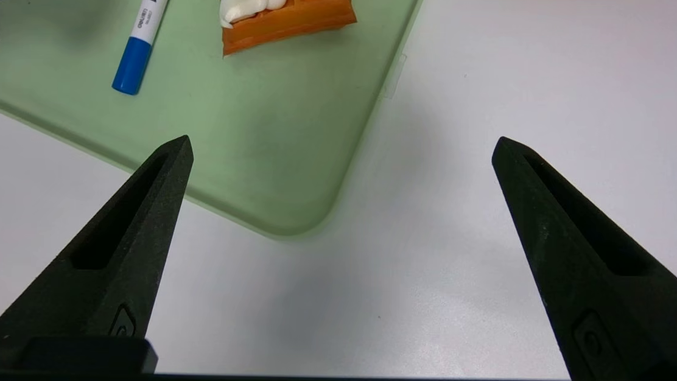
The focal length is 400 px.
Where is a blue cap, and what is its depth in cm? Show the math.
Location: (129, 75)
Edge pixels: (123, 92), (142, 40)
Apparent size = √((142 - 123)² + (92 - 40)²) = 55 px
Actual size ≈ 3.9 cm
Depth = focal length · actual size / apparent size = 400 · 3.9 / 55 = 28.4 cm
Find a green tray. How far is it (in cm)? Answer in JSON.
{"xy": [270, 104], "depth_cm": 26.5}
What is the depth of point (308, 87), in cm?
26.2
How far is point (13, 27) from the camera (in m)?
0.312
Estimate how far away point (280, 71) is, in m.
0.267
